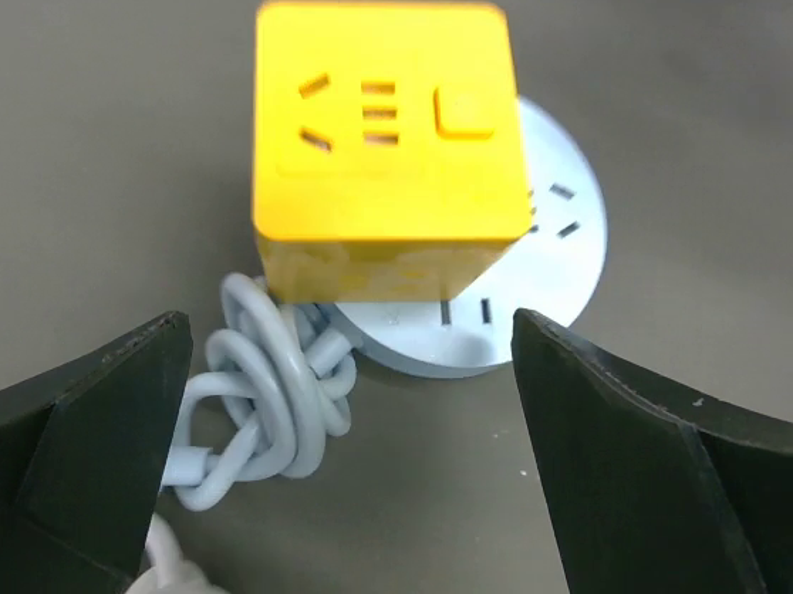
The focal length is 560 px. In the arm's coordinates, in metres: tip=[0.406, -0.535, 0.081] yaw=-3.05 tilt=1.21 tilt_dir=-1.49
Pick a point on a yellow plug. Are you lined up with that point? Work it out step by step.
Yellow plug: at (390, 174)
Spot straight below the gripper: (348, 341)
Offset right in the image ≈ 0.008 m
Offset up in the image ≈ 0.022 m
Image right, in the arm's axes = (cos(yaw), sin(yaw)) = (cos(-3.05), sin(-3.05)) = (-0.996, -0.091)
Image up, in the arm's axes = (-sin(yaw), cos(yaw)) = (0.091, -0.996)
Move = offset right × image right + offset up × image up = 0.008 × (-0.996, -0.091) + 0.022 × (0.091, -0.996) = (-0.006, -0.023) m
New position = tip + move = (0.406, -0.535) + (-0.006, -0.023) = (0.400, -0.558) m
Distance to move = √((-0.006)² + (-0.023)²) = 0.024 m
Lined up (within 0.02 m)? 0.024 ≥ 0.02, so no
